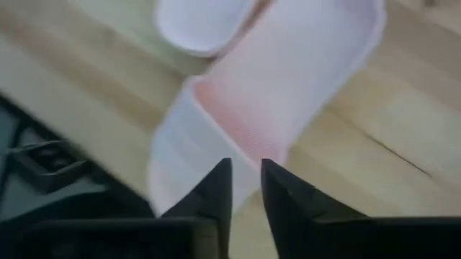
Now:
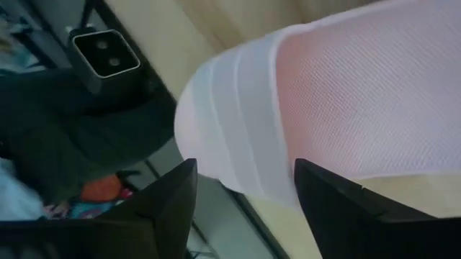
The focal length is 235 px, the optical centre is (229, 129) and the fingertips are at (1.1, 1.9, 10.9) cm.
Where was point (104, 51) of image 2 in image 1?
[49, 156]
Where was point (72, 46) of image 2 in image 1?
[15, 160]
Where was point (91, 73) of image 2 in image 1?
[37, 175]
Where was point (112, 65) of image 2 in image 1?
[59, 163]
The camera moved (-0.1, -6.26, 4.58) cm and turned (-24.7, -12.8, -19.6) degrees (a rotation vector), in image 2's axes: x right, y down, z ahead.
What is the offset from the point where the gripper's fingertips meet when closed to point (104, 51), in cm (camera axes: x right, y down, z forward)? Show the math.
Match in image 1: (49, 156)
Lens distortion: small
With the camera's turn undone = (49, 156) rotated by (24.7, 12.8, 19.6) degrees = (127, 4)
Shift in y = 4 - 51 = -47 px
Pixels from centre = 4 - 129 = -125 px
Depth = (focal length * move down - pixels from centre * move ahead) / shift = (235 * (-6.26) - (-125) * 4.58) / (-47) = (-1471.1 - (-572.5)) / (-47) = -898.6 / (-47) = 19.1 cm
Right of the camera: about -10.3 cm
Down from the camera: about -6.4 cm
Offset = (right, down, depth) - fingertips = (-10.3, -6.4, 19.1) - (1.1, 1.9, 10.9) = (-11.4, -8.3, 8.2) cm
Would the fingertips close on that exact spot? no
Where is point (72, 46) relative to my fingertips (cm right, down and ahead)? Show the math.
Match in image 1: (15, 160)
Lens distortion: small
With the camera's turn undone = (15, 160) rotated by (24.7, 12.8, 19.6) degrees = (99, -1)
Shift in y = -1 - 46 = -47 px
Pixels from centre = -1 - 129 = -130 px
Depth = (focal length * move down - pixels from centre * move ahead) / shift = (235 * (-6.26) - (-130) * 4.58) / (-47) = (-1471.1 - (-595.4)) / (-47) = -875.7 / (-47) = 18.6 cm
Right of the camera: about -12.6 cm
Down from the camera: about -6.7 cm
Offset = (right, down, depth) - fingertips = (-12.6, -6.7, 18.6) - (1.1, 1.9, 10.9) = (-13.7, -8.6, 7.7) cm
Would the fingertips close on that exact spot? no
